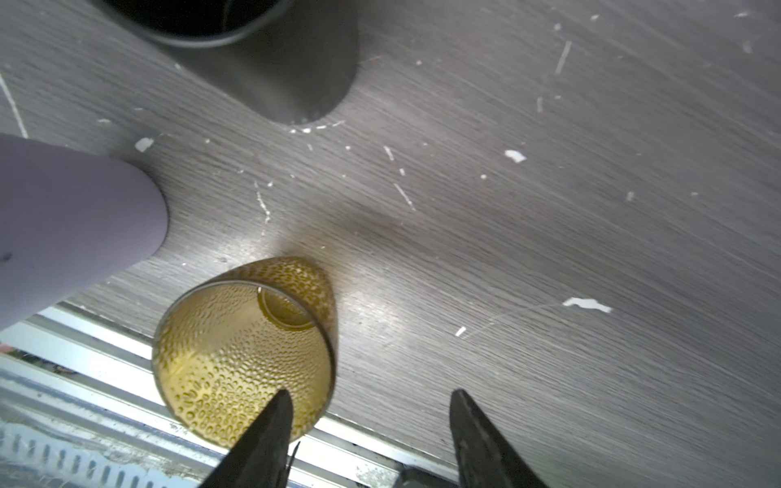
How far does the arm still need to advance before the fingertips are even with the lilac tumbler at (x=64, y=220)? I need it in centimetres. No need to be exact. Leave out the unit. 4
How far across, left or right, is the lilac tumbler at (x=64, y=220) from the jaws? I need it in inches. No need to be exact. left by 5
